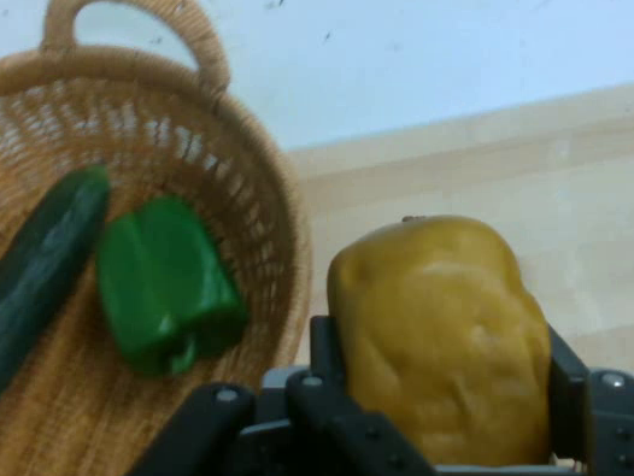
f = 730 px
Splitting the photo down the middle, which half would be wrong to throw away if the part of the cutting board near (597, 210) is needed, right or left?

Right.

If a hand at the photo's centre reaches for the cutting board near (597, 210), does it go right or left?

Right.

If a tracker's offset is estimated x minus true x (rightward positive), and it put the estimate on the dark cucumber when the truth was the yellow pepper near (442, 336), is the offset positive or negative?

Negative.

Suppose a depth-based mist overlay is applied to the picture. Which of the yellow pepper near (442, 336) or the dark cucumber would be hidden less by the mist?

The yellow pepper.

Where, right or left, would the dark cucumber be in a left-right mirrored copy of the picture?

Right.

Which way should a virtual pan shift the view, left or right, so that the green bell pepper near (165, 284) drifts toward the edge?

Right.

